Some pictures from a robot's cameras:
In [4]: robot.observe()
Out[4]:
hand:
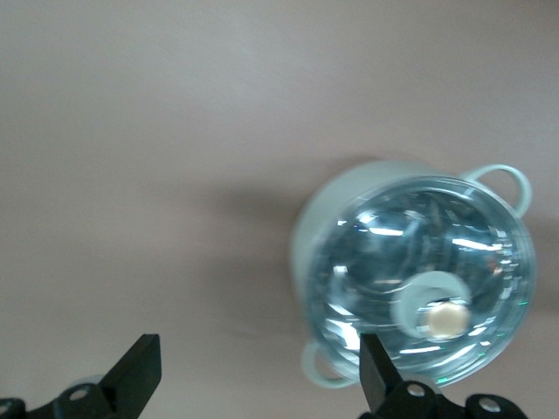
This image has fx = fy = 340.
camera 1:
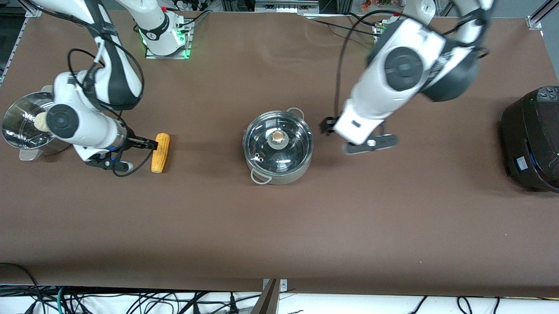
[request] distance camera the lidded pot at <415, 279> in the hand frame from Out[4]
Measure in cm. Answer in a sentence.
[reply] The distance from the camera to the lidded pot at <415, 279> in the hand frame from Out[4] comes out to 31.4 centimetres.
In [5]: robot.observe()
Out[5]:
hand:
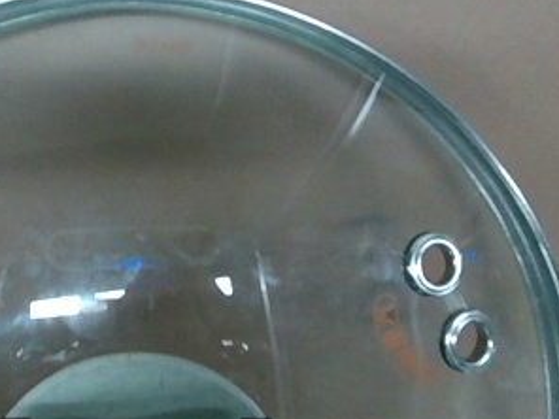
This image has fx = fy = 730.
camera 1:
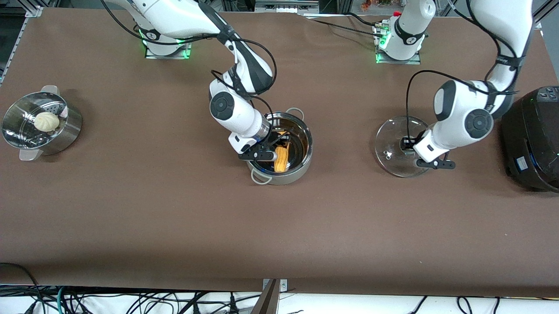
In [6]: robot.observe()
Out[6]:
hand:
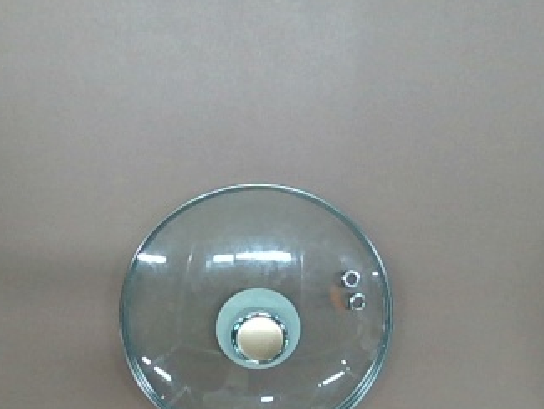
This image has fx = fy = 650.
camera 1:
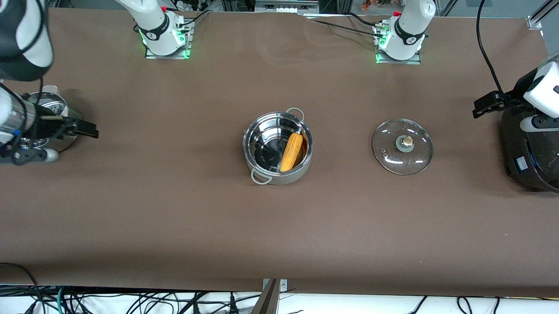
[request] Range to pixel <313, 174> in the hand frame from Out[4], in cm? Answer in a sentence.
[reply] The estimated depth of pixel <313, 174> in the hand frame from Out[4] from the camera is 43.9 centimetres.
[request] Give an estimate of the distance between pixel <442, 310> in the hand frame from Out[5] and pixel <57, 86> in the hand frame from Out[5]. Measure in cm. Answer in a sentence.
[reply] distance from pixel <442, 310> in the hand frame from Out[5] to pixel <57, 86> in the hand frame from Out[5] is roughly 13.2 centimetres
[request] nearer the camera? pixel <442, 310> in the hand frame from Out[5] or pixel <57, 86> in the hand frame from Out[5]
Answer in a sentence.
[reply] Of pixel <442, 310> in the hand frame from Out[5] and pixel <57, 86> in the hand frame from Out[5], the one in front from the camera's view is pixel <57, 86> in the hand frame from Out[5].
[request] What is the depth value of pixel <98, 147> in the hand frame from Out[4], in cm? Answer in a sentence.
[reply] The range from the camera to pixel <98, 147> in the hand frame from Out[4] is 42.0 centimetres.
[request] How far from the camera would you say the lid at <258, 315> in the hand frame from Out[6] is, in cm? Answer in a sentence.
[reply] From the lens, the lid at <258, 315> in the hand frame from Out[6] is about 55.5 centimetres away.
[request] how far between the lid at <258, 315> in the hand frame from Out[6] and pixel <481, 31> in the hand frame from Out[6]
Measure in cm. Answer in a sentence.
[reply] The estimated distance from pixel <481, 31> in the hand frame from Out[6] to the lid at <258, 315> in the hand frame from Out[6] is 29.2 centimetres.
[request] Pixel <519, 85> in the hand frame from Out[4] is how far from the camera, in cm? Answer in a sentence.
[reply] Measured from the camera, pixel <519, 85> in the hand frame from Out[4] is 41.7 centimetres away.
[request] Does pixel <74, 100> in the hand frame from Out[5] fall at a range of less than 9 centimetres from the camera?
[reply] no
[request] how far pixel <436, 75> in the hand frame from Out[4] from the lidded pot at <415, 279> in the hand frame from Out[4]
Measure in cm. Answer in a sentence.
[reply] Pixel <436, 75> in the hand frame from Out[4] and the lidded pot at <415, 279> in the hand frame from Out[4] sit about 25.8 centimetres from each other.
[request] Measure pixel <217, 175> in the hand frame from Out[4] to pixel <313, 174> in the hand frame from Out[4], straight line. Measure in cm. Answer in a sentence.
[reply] The distance separating pixel <217, 175> in the hand frame from Out[4] and pixel <313, 174> in the hand frame from Out[4] is roughly 12.4 centimetres.
